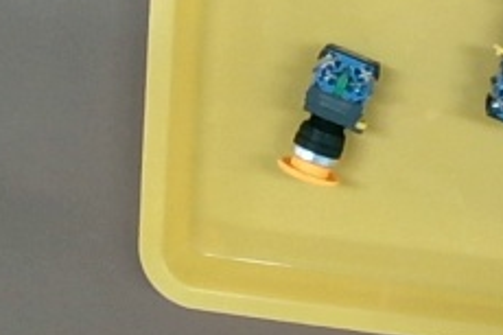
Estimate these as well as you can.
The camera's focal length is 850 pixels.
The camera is 50.3 cm above the tabletop.
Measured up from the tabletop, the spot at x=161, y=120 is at 3.0 cm.
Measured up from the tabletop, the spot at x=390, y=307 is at 2.0 cm.
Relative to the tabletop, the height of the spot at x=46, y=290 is 0.0 cm.
